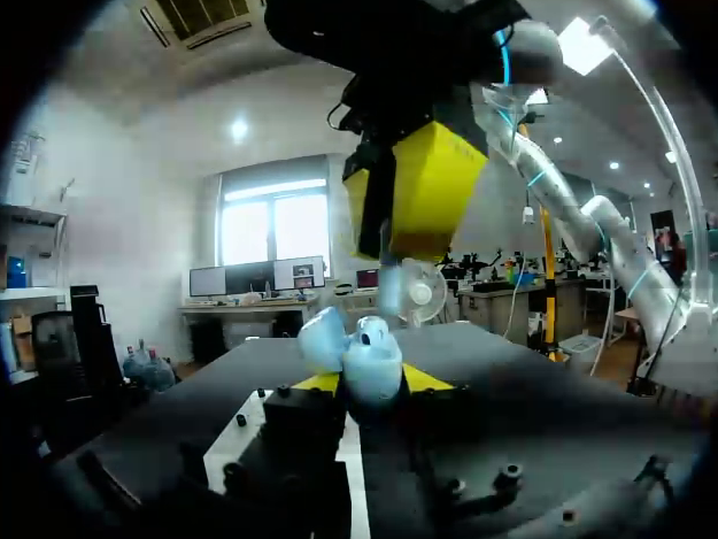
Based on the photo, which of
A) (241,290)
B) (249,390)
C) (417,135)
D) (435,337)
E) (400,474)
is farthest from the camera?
(241,290)

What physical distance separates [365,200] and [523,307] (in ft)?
6.328

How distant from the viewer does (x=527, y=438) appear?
14.6cm

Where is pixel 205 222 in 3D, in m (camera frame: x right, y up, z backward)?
(-2.141, 0.660, -2.821)

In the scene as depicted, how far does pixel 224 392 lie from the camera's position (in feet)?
1.019

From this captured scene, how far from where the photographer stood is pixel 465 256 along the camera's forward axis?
175.6cm

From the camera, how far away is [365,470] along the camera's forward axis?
0.156 meters

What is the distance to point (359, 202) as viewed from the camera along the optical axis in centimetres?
9.3

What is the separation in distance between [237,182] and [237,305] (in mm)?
1823

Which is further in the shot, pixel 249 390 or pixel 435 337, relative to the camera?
pixel 435 337

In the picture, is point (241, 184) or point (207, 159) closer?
point (207, 159)

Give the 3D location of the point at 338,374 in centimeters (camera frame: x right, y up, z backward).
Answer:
(-1.0, -4.7, -10.1)

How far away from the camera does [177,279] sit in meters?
2.299

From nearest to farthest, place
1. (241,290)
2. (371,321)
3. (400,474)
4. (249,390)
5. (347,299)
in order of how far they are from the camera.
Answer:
(371,321) → (400,474) → (249,390) → (347,299) → (241,290)

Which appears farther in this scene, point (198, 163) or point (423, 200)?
point (198, 163)

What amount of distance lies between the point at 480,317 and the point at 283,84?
96.81 inches

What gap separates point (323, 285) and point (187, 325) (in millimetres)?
1824

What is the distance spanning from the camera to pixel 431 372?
36.2 centimetres

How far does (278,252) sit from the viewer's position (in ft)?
9.752

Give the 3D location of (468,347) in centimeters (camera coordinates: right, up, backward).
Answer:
(23.2, -16.7, -46.0)

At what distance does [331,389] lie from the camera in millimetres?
87

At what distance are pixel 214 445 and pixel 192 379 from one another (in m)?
0.245

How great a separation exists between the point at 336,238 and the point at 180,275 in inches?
79.27
